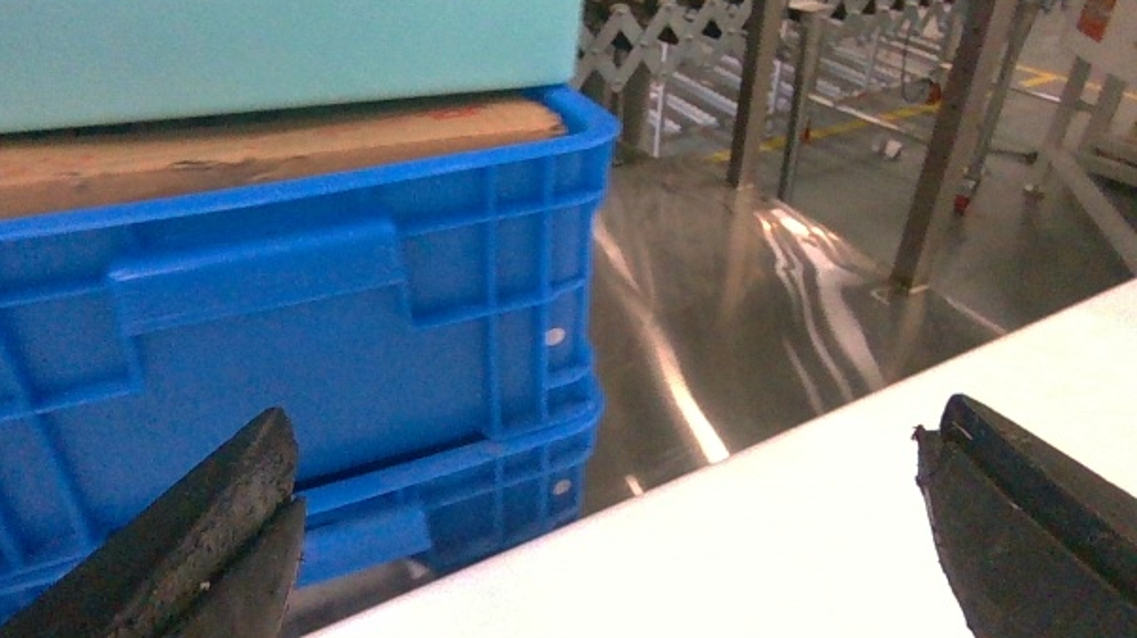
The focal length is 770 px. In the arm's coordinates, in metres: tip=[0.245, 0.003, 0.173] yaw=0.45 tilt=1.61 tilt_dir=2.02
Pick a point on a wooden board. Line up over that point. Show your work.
Wooden board: pixel (250, 163)
Where the gripper would land: below the image
Gap right in the image ≈ -0.140 m
Gap up in the image ≈ 0.239 m
Image right, in the arm's axes = (cos(yaw), sin(yaw)) = (cos(0.45), sin(0.45)) = (0.900, 0.435)
Image up, in the arm's axes = (-sin(yaw), cos(yaw)) = (-0.435, 0.900)
Move = gap right * image right + gap up * image up = -0.140 * (0.900, 0.435) + 0.239 * (-0.435, 0.900) = (-0.230, 0.154) m
Target = tip + move = (0.245, 0.003) + (-0.230, 0.154) = (0.015, 0.157) m
Distance to move = sqrt((-0.230)^2 + 0.154^2) = 0.277 m
Lined up to begin with (within 0.02 m)? 0.277 >= 0.02, so no
